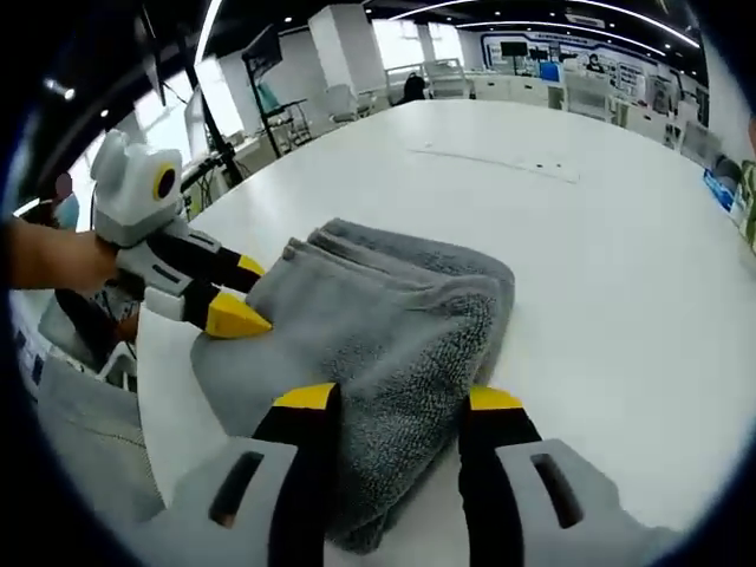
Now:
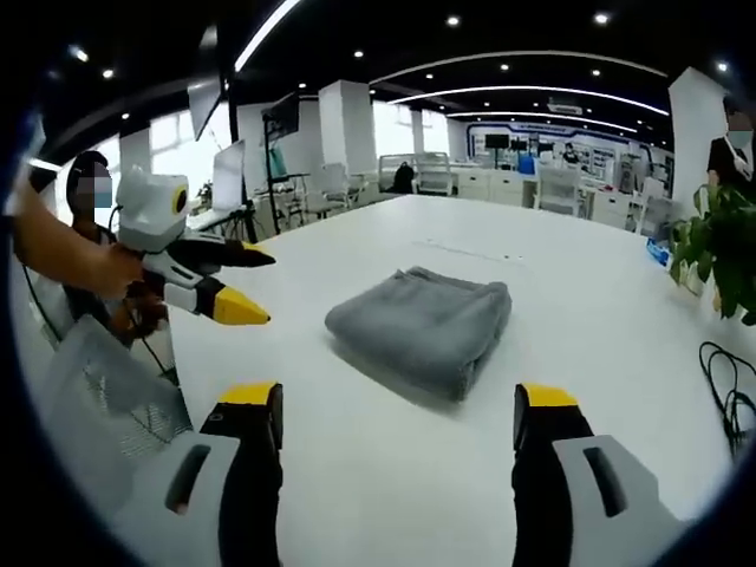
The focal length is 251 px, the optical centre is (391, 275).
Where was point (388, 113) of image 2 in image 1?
[390, 30]
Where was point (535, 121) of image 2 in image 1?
[554, 31]
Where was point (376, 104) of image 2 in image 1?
[375, 22]
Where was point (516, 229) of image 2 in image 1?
[548, 131]
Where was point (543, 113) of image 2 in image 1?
[562, 24]
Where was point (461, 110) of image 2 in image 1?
[471, 20]
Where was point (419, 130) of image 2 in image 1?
[428, 42]
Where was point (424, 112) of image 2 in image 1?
[431, 25]
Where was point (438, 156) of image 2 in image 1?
[451, 66]
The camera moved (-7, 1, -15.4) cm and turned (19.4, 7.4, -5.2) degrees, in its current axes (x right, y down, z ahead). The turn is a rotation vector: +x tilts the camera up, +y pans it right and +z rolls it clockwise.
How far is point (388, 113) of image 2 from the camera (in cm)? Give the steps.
Match in image 1: (390, 30)
Lens distortion: too large to triangulate
Depth by eye: about 524.5 cm
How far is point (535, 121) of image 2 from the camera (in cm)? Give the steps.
Match in image 1: (554, 31)
Lens distortion: too large to triangulate
Depth by eye: about 500.7 cm
